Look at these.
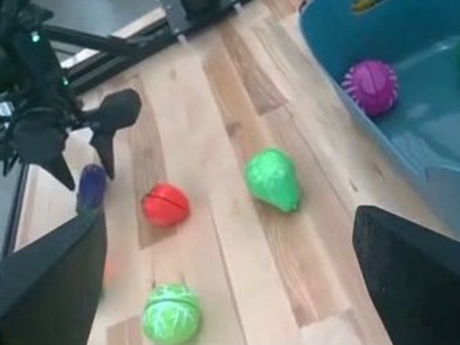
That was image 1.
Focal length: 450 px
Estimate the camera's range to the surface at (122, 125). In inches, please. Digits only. 19.2
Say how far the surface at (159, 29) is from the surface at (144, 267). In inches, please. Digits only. 17.7
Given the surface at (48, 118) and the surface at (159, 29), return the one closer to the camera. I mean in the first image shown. surface at (48, 118)
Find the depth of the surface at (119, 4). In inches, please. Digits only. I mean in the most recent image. 37.7
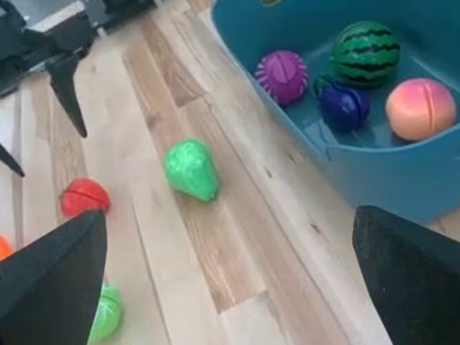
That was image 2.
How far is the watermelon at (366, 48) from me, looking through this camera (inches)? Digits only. 16.7
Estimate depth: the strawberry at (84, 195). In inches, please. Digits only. 17.6
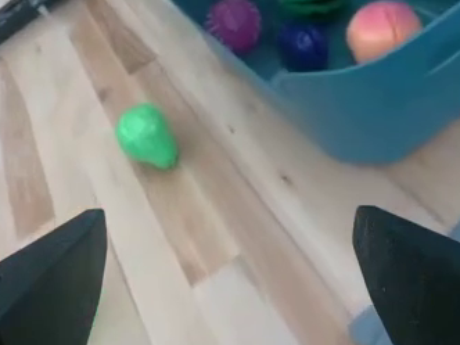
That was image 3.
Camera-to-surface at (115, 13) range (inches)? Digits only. 22.7
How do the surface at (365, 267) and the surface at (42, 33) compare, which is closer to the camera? surface at (365, 267)
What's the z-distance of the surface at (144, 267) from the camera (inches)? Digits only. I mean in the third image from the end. 18.2
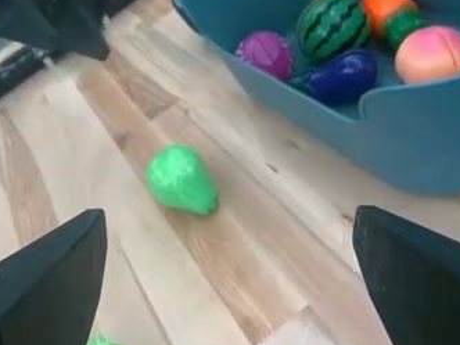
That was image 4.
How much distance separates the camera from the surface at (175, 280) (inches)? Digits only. 13.2
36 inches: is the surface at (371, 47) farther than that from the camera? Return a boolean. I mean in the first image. False
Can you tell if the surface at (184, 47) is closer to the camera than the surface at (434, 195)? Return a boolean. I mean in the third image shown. False
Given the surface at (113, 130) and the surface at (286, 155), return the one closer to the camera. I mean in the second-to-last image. surface at (286, 155)
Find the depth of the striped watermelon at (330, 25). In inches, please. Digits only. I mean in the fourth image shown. 14.7
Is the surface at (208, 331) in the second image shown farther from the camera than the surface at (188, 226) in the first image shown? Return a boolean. False
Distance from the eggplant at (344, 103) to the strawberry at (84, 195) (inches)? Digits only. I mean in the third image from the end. 10.5
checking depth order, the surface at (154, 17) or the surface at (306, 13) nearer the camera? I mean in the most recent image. surface at (306, 13)
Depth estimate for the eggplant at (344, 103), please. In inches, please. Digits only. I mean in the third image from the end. 16.4
